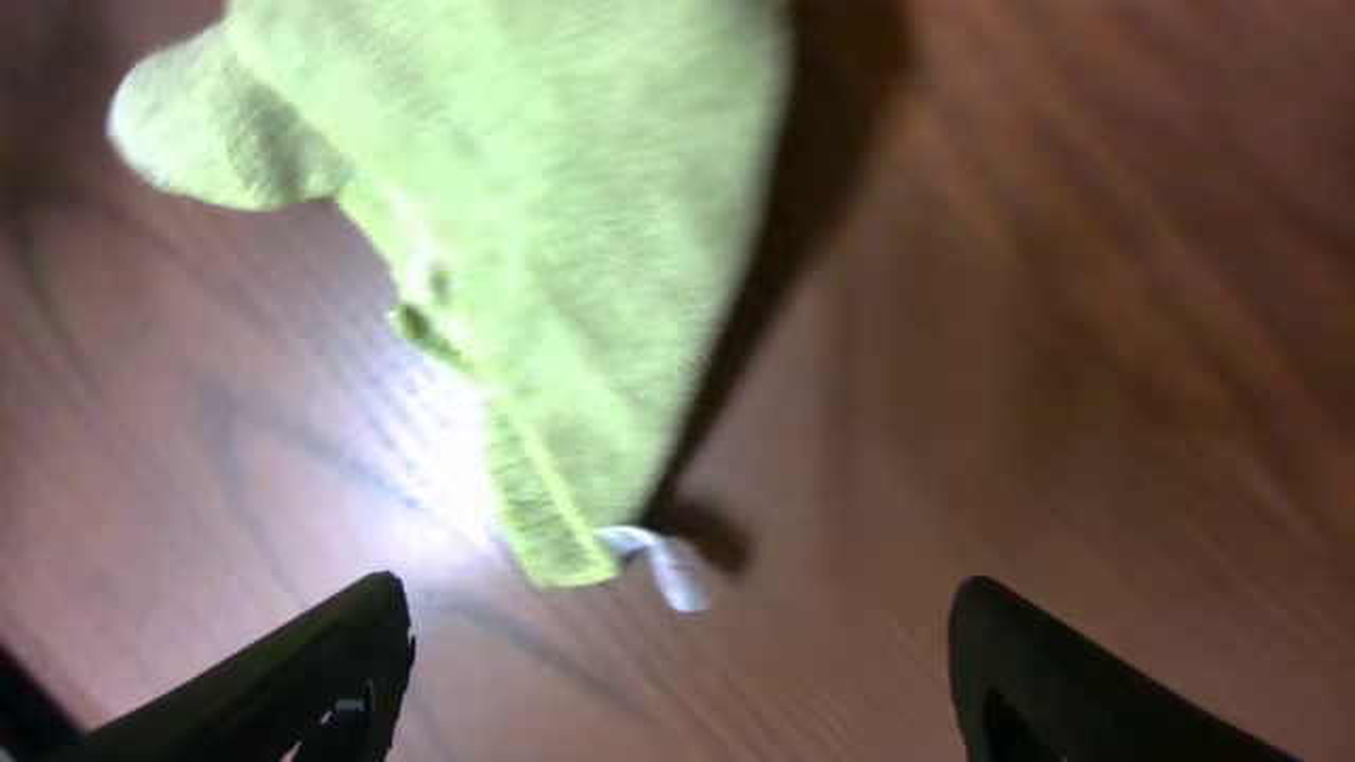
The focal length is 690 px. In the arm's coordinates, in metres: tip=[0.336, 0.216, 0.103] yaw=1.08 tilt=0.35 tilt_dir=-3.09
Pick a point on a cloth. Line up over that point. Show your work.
Cloth: at (534, 138)
Spot straight below the gripper: (744, 447)
Error right in the picture ≈ -0.052 m
Error up in the picture ≈ 0.084 m
Picture right, in the arm's axes = (cos(yaw), sin(yaw)) = (cos(1.08), sin(1.08)) = (0.471, 0.882)
Picture up, in the arm's axes = (-sin(yaw), cos(yaw)) = (-0.882, 0.471)
Move = error right · picture right + error up · picture up = -0.052 · (0.471, 0.882) + 0.084 · (-0.882, 0.471) = (-0.099, -0.006) m
Goal = tip + move = (0.336, 0.216) + (-0.099, -0.006) = (0.237, 0.210) m
Length of the move = √((-0.099)² + (-0.006)²) = 0.099 m
Already lined up (within 0.02 m)? 0.099 ≥ 0.02, so no
